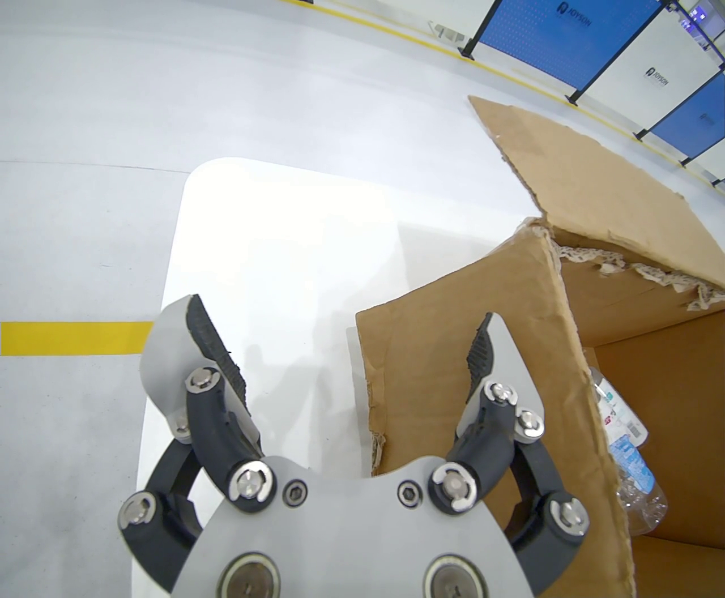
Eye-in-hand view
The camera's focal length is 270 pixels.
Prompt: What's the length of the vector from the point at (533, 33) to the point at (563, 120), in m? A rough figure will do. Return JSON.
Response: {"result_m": 0.8}

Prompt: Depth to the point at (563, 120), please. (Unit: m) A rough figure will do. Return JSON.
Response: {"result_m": 2.4}

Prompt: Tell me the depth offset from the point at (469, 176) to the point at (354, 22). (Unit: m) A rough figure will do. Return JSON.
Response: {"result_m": 0.4}

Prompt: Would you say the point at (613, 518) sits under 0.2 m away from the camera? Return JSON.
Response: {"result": true}

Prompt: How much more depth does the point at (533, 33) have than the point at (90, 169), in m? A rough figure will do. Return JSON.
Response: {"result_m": 1.2}

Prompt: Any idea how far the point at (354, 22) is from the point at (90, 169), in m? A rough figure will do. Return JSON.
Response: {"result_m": 2.1}

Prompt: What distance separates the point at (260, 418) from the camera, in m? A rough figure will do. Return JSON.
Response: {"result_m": 0.2}

